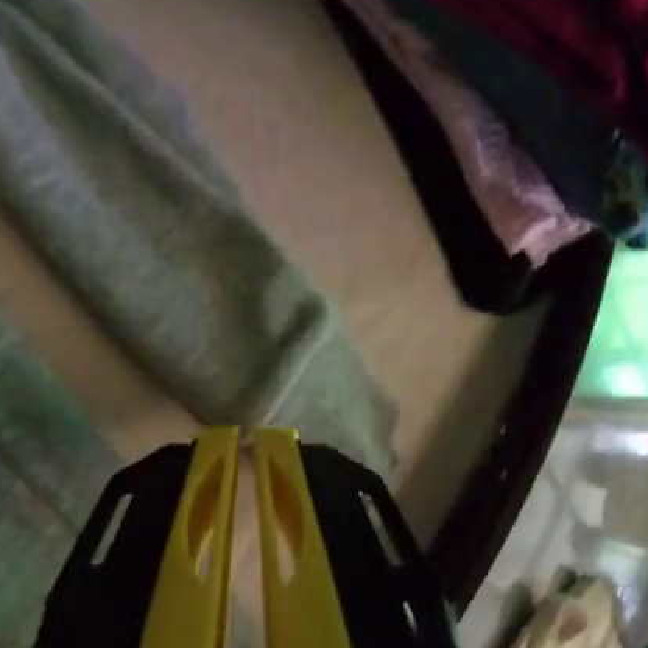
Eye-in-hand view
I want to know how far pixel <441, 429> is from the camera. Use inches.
15.7 inches
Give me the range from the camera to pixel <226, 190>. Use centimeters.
31.4 centimeters
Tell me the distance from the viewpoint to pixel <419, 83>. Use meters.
0.397 meters
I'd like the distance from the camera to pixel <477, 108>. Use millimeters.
393 millimeters
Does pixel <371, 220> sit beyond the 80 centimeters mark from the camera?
no
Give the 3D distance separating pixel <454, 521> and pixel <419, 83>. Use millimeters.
415 millimeters
